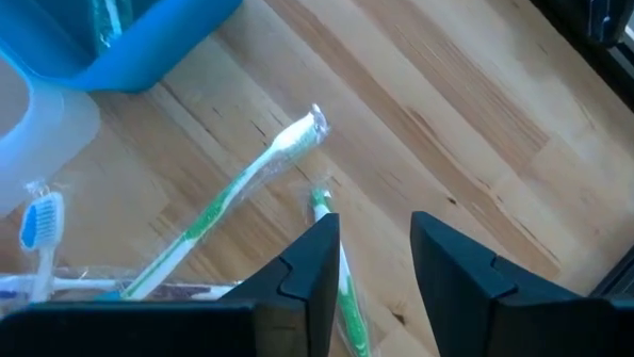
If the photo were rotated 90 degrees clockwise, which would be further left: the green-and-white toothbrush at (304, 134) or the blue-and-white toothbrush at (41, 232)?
The blue-and-white toothbrush.
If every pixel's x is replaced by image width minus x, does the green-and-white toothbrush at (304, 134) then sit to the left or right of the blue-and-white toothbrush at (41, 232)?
Left.
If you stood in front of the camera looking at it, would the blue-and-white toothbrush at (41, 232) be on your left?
No.
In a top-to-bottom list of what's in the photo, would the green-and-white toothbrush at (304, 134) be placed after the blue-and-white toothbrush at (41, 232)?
No.
